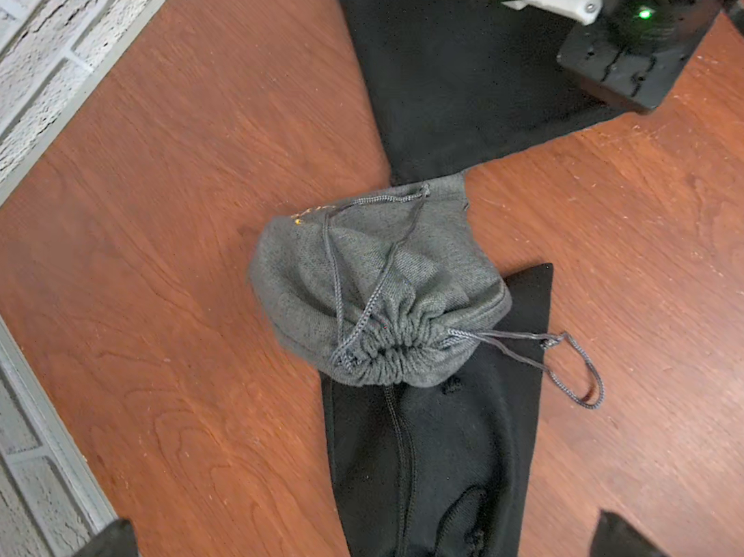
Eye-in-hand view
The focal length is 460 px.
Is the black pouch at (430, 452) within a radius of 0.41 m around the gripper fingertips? Yep
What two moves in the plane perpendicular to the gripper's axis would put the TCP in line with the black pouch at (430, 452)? Right by 0.041 m, down by 0.147 m
